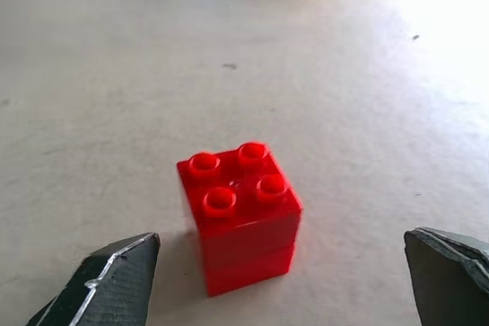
How wide is the red cube at pixel 240,215 where the fingers would close on it, in cm? Answer in JSON. Answer: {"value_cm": 3.1}
how long the red cube at pixel 240,215 in real life
Use cm. Answer in JSON. Answer: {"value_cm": 4.6}
